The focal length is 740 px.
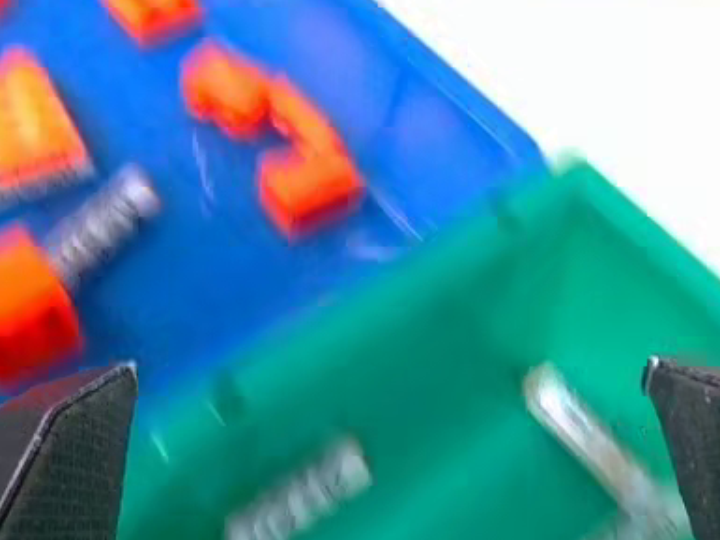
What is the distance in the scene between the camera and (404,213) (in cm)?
26.2

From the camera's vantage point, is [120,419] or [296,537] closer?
[120,419]

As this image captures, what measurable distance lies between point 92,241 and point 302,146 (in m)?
0.082

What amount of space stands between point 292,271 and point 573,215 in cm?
9.0

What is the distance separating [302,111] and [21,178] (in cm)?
10.1

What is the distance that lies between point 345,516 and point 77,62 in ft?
0.660

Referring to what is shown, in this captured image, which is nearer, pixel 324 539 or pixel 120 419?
pixel 120 419

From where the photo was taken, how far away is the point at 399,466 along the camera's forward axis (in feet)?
0.682

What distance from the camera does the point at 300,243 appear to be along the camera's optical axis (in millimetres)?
252

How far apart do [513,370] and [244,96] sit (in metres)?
0.135

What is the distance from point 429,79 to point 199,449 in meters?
0.180

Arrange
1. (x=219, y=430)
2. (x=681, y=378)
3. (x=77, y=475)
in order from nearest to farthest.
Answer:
(x=77, y=475)
(x=681, y=378)
(x=219, y=430)

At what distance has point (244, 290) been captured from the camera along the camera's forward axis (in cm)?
23.9

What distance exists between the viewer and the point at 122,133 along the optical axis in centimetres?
26.7

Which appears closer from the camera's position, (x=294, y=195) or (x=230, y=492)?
(x=230, y=492)

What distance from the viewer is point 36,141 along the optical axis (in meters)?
0.246

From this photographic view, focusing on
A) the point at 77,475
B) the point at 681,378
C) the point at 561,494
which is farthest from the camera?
the point at 561,494

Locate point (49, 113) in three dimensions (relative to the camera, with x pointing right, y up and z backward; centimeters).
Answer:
(-10.9, 5.6, -25.5)

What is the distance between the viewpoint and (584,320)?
0.714 ft

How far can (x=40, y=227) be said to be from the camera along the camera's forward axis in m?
0.238

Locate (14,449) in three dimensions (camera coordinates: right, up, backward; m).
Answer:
(-0.033, -0.017, -0.066)

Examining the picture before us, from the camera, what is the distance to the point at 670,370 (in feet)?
0.338

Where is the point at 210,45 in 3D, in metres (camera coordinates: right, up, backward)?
(-0.059, 0.089, -0.296)
